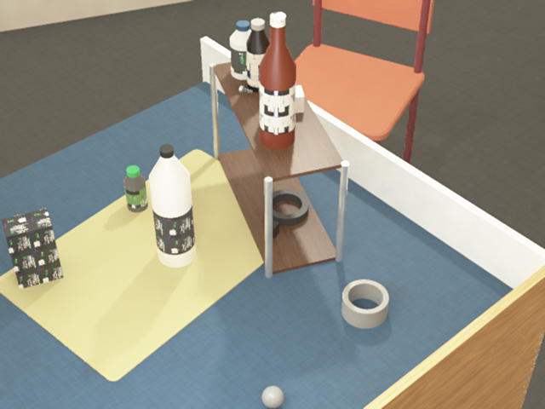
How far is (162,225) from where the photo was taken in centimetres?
199.0

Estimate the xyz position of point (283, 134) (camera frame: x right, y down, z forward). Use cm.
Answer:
(2.3, -14.9, 191.7)

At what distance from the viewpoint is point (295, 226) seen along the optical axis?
2.164 meters

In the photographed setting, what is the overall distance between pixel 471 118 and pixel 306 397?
7.023ft

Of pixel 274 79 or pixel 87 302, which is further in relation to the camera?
pixel 87 302

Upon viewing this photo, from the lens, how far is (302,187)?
7.444 ft

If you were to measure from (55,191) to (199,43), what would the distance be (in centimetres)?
197.0

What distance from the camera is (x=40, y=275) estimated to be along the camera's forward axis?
2016mm

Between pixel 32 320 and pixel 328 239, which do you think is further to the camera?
pixel 328 239

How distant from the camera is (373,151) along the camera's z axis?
218.7 centimetres

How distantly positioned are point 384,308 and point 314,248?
0.260 metres

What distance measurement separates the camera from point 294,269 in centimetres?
206.9

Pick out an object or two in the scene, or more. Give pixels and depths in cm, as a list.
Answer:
- box (32, 248): 195.9 cm

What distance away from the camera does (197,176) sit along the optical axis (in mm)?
2312

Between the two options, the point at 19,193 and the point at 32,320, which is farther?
the point at 19,193

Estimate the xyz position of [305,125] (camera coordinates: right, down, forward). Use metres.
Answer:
(0.073, -0.174, 2.005)

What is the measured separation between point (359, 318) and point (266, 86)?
1.723 feet

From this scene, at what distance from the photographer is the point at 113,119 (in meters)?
3.674
